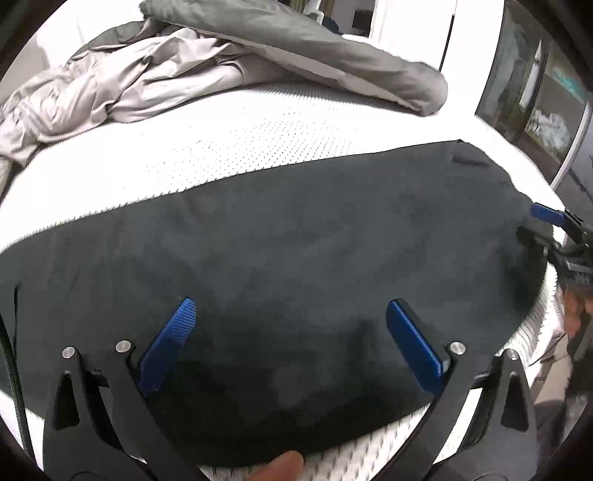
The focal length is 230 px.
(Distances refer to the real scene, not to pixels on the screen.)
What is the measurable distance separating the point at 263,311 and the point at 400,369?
0.102 metres

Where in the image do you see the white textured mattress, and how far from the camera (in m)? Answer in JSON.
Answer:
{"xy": [230, 148], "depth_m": 0.316}

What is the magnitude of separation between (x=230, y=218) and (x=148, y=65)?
0.534m

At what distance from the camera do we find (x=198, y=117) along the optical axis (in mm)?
404

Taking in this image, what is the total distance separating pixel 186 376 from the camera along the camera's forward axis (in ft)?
0.373

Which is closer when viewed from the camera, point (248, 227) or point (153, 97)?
point (248, 227)

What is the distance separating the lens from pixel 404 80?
44.2cm

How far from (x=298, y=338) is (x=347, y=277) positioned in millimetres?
61

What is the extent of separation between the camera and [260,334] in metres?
0.138

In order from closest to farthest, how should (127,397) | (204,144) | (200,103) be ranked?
(127,397) < (204,144) < (200,103)

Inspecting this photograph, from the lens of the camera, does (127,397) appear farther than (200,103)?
No

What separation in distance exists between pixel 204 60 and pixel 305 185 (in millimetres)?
456

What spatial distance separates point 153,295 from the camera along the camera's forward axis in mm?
150

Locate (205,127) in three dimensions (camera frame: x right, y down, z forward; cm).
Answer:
(-16.0, -20.3, 37.2)

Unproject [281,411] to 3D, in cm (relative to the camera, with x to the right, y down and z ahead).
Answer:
(-0.5, 10.3, 10.4)

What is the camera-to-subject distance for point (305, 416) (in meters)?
0.101

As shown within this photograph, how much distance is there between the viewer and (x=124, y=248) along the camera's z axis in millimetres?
172

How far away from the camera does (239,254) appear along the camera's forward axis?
0.179 meters
